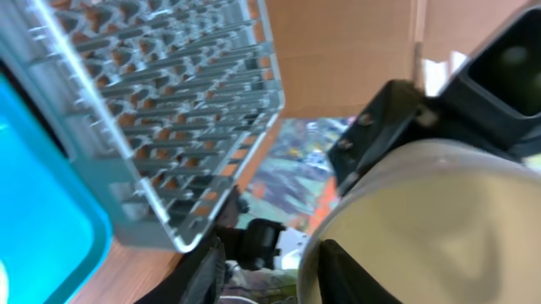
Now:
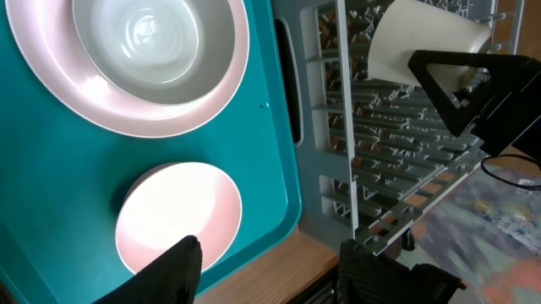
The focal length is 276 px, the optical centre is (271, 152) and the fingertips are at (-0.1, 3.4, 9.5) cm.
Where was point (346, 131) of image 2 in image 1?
[111, 130]
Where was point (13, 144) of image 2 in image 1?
out of view
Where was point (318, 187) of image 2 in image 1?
[113, 196]
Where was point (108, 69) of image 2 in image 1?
out of view
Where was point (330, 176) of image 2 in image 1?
[121, 181]
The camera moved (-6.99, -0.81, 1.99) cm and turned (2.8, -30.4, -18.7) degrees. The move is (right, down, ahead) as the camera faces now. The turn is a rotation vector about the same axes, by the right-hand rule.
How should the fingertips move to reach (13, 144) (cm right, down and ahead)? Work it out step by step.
Match in image 1: out of view, so can't triangulate
Depth by eye ≈ 21.2 cm
Right of the camera ≈ -20.1 cm
Down from the camera ≈ -0.6 cm
From the fingertips = (right, down, depth) - fingertips = (-20.1, -0.6, 21.2) - (-0.1, 3.4, 9.5) = (-20.0, -4.0, 11.7) cm
Between the fingers? no
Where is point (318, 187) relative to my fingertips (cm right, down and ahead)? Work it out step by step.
Match in image 1: (113, 196)
Lens distortion: small
Without the rotation = (113, 196) rotated by (-2.8, 30.4, 18.7) degrees = (265, 179)
Shift in x = 265 - 318 = -53 px
Pixels from centre = 265 - 271 = -6 px
Depth = (focal length × move right - pixels from centre × move ahead) / shift = (276 × (-6.99) - (-6) × 1.99) / (-53) = (-1929.24 - (-11.94)) / (-53) = -1917.3 / (-53) = 36.2 cm
Right of the camera = (x - centre x) × depth / focal length = (318 - 271) × 36.2 / 276 = 6.2 cm
Down from the camera = (y - centre y) × depth / focal length = (187 - 152) × 36.2 / 276 = 4.6 cm
From the fingertips = (right, down, depth) - fingertips = (6.2, 4.6, 36.2) - (-0.1, 3.4, 9.5) = (6.3, 1.2, 26.7) cm
Between the fingers? no
